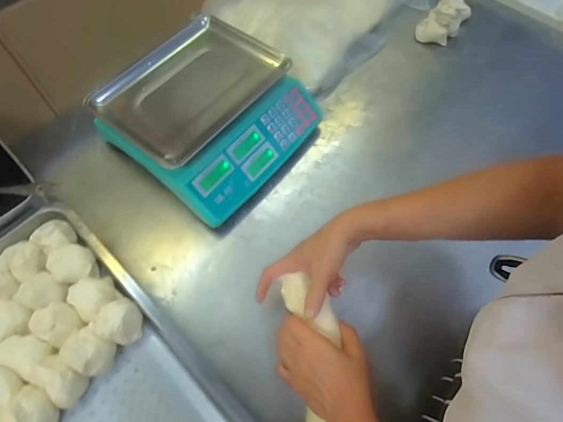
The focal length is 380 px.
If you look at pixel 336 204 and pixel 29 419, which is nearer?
pixel 29 419

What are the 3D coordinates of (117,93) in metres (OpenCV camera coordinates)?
(-0.247, -0.177, 0.573)

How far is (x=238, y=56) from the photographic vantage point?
2.049 ft

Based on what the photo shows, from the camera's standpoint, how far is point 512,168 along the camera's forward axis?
361mm

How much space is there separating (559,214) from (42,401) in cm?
55.6

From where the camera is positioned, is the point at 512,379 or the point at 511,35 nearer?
the point at 512,379

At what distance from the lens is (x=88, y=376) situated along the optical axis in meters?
0.438

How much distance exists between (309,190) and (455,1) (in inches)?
18.71

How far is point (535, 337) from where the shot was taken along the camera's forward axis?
204 millimetres

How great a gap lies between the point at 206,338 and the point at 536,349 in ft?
1.298

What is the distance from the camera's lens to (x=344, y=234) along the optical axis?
440 mm

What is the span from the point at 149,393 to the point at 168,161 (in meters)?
0.292

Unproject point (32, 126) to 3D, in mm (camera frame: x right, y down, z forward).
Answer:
(-444, -151, 678)

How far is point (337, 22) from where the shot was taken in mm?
733

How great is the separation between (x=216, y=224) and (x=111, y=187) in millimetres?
224

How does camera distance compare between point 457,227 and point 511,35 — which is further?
point 511,35

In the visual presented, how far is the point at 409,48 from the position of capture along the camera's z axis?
763 millimetres

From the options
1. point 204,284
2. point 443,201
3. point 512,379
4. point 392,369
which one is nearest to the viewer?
point 512,379

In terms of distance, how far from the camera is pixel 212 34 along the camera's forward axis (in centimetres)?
64.1

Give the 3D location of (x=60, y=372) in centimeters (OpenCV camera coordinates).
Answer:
(-24.4, 17.9, 42.4)

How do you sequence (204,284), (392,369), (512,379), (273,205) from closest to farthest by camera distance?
(512,379), (392,369), (204,284), (273,205)

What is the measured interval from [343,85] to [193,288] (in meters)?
0.448

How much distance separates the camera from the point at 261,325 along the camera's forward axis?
519 millimetres
